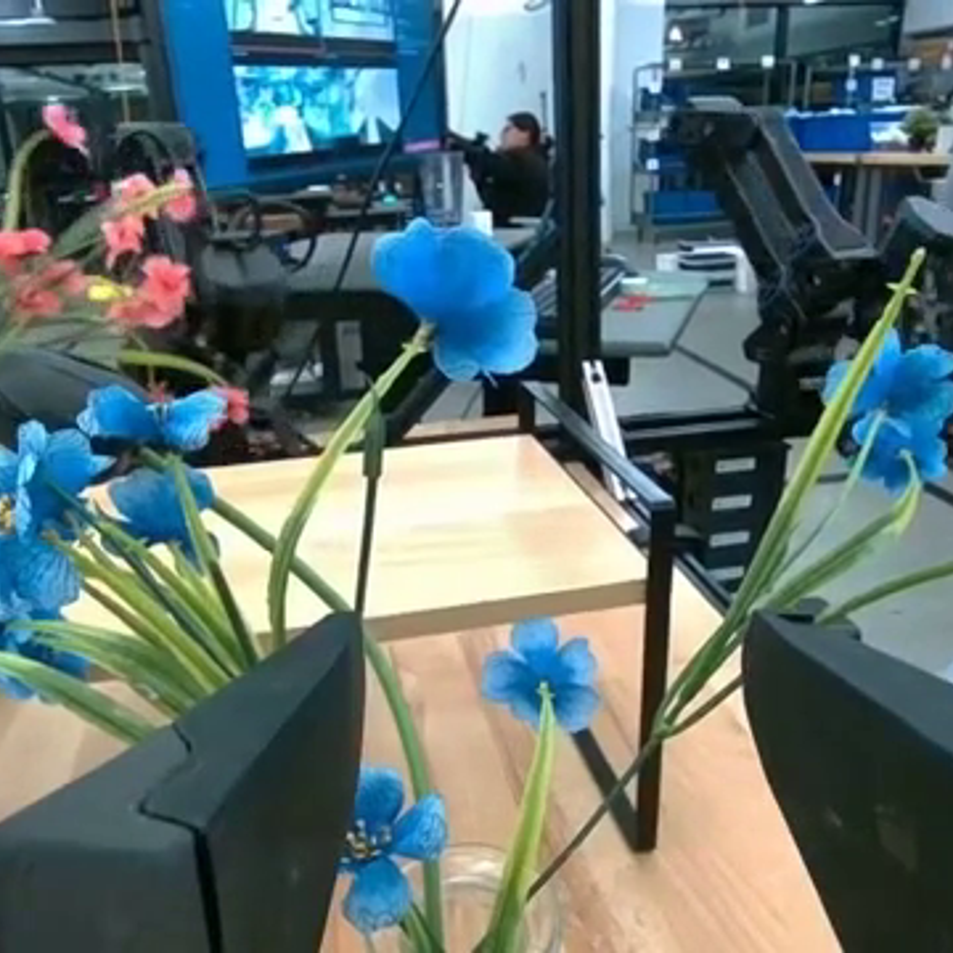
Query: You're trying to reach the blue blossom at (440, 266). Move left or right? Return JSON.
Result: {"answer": "left"}
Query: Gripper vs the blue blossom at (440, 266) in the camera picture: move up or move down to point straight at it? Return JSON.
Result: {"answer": "up"}
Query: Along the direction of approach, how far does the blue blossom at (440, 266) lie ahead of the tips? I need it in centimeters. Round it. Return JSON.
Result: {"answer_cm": 8}
